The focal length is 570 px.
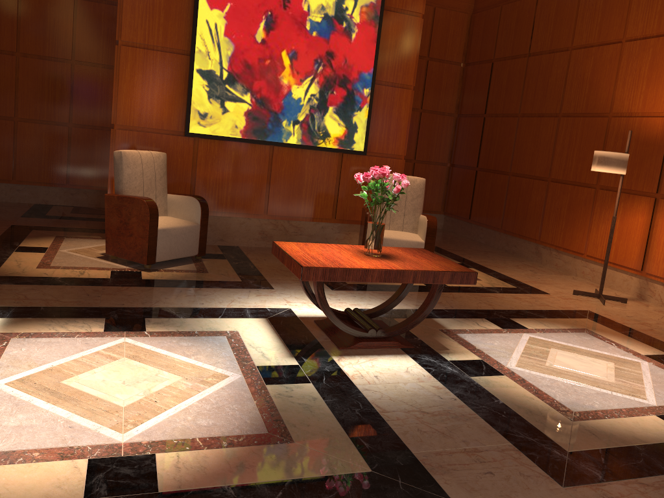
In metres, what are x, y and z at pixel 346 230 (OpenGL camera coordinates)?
(0.17, -0.05, -6.67)

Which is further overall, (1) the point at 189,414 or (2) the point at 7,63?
(2) the point at 7,63

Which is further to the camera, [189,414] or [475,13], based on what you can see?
[475,13]

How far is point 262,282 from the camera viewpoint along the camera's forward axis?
488 centimetres

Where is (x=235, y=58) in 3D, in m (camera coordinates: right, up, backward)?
(-0.98, 1.70, -5.83)

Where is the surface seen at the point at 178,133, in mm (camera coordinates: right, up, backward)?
(-1564, 946, -5859)

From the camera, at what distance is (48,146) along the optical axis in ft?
24.4

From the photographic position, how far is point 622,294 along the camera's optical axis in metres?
6.02

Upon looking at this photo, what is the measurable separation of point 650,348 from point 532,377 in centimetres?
144

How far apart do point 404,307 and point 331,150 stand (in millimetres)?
2339

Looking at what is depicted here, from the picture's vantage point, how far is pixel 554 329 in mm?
4474

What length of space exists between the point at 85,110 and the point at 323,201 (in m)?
3.51

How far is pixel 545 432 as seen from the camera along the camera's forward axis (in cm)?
273

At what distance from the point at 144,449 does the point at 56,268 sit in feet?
9.39

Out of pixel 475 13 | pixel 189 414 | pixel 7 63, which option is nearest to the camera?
pixel 189 414

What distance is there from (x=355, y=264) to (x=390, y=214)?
276cm

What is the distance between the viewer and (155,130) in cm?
578

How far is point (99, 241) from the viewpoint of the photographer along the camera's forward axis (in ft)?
18.8

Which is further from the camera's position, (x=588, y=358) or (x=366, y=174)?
(x=588, y=358)

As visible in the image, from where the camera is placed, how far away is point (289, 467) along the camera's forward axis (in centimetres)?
220

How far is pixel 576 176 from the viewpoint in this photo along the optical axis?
6764mm

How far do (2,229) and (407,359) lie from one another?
14.7ft

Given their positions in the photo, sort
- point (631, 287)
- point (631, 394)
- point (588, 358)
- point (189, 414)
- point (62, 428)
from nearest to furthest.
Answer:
point (62, 428) < point (189, 414) < point (631, 394) < point (588, 358) < point (631, 287)
